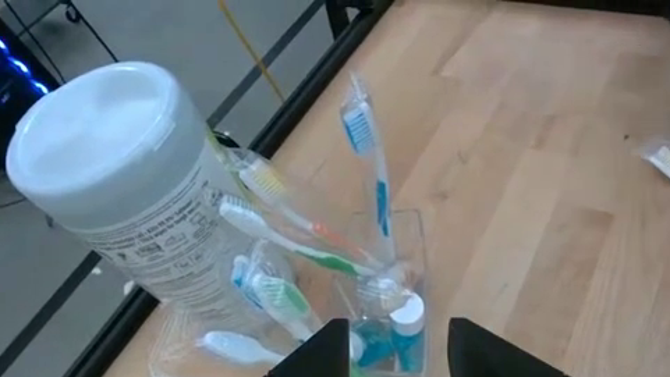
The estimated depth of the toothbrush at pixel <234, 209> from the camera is 271 mm.
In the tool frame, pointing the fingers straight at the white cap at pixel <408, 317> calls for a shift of 22 mm right and 75 mm down.
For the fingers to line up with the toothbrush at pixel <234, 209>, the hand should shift 83 mm left.
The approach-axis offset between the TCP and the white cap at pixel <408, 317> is 150 mm.
